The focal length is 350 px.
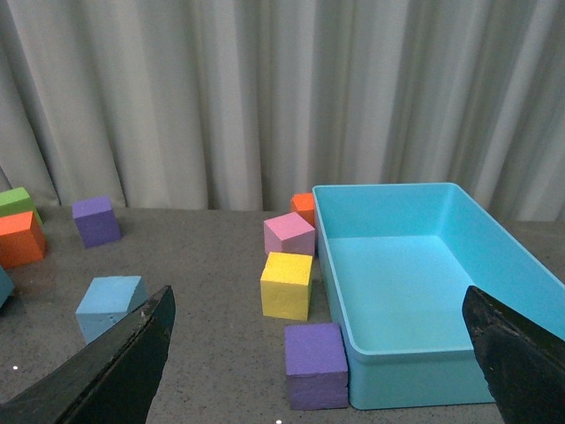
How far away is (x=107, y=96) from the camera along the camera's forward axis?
2.084ft

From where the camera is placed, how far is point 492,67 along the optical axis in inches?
23.79

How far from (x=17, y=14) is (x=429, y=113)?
2.278 feet

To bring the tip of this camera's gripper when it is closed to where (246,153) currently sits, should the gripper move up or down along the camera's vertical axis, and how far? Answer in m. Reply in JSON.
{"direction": "up", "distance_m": 0.137}

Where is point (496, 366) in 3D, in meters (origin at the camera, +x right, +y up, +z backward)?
(0.053, -0.037, -0.086)

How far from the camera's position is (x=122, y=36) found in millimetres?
562

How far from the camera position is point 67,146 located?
25.49 inches

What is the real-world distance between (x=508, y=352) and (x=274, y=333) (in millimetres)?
383

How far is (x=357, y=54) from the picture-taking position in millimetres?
605

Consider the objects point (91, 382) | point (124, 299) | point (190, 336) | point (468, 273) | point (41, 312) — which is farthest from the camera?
point (468, 273)

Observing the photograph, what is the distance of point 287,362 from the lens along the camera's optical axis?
0.336m

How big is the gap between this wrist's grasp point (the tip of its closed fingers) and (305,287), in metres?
0.336

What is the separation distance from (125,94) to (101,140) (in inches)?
3.96

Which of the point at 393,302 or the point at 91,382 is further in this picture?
the point at 393,302

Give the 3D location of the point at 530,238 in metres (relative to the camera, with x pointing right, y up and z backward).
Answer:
(0.440, -0.039, -0.621)

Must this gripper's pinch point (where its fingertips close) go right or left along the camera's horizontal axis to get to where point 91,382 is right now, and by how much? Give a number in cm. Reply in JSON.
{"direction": "left", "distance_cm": 4.3}

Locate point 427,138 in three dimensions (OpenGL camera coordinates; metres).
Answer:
(0.276, 0.149, -0.667)

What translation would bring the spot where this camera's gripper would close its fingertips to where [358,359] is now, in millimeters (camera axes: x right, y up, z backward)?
(58, -102, -204)

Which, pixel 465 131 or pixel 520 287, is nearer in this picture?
pixel 520 287

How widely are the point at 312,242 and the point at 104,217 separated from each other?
355mm

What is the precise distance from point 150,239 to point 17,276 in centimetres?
20.3

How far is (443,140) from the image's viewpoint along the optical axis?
2.089ft

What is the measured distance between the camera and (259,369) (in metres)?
0.397

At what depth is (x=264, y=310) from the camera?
46.4 cm

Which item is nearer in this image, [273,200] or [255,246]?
[255,246]

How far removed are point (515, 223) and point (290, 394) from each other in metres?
0.567

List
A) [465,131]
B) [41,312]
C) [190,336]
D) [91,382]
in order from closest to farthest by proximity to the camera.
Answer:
[91,382], [190,336], [41,312], [465,131]
